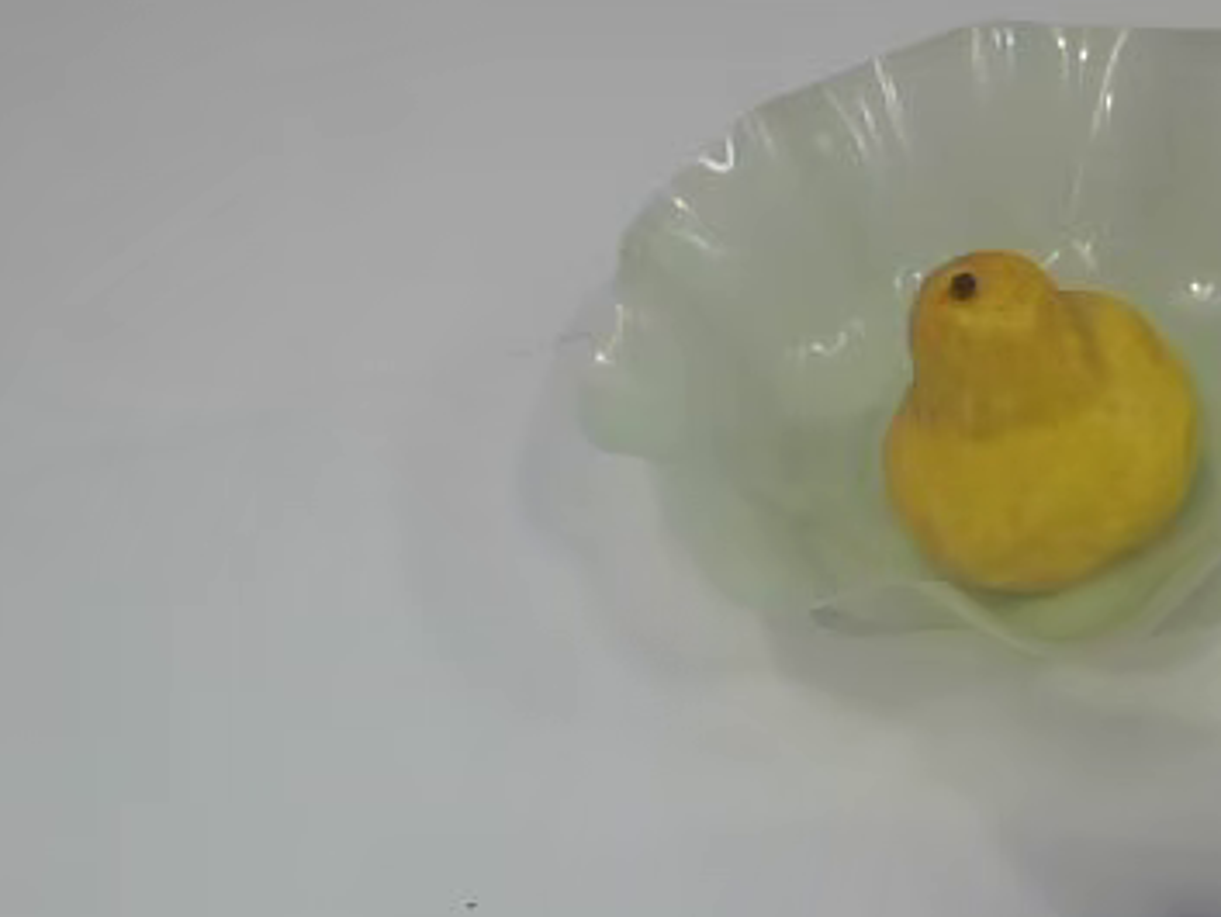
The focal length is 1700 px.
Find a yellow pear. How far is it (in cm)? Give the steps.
Location: (1039, 437)
Edge pixels: (1010, 593), (1075, 292)
Size in the image = sqrt((1075 - 1010)^2 + (593 - 292)^2) = 308 px
Real size: about 7.0 cm
Depth = focal length * real size / size in the image = 1700 * 7.0 / 308 = 38.6 cm
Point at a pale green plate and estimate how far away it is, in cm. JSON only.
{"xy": [731, 226], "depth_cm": 46.5}
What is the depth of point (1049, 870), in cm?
38.1
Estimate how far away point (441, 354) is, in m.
0.522
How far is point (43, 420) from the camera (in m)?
0.534
